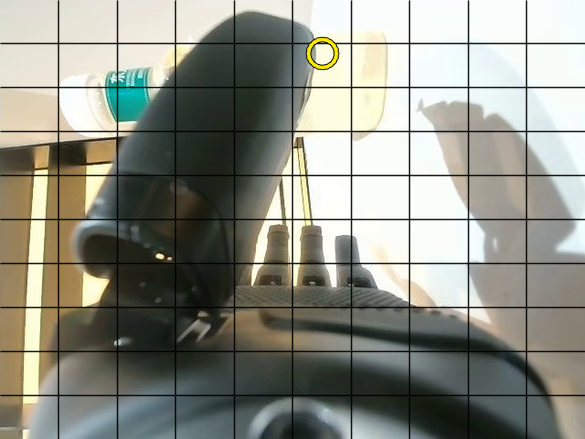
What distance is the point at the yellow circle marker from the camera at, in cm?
About 16.9 centimeters.
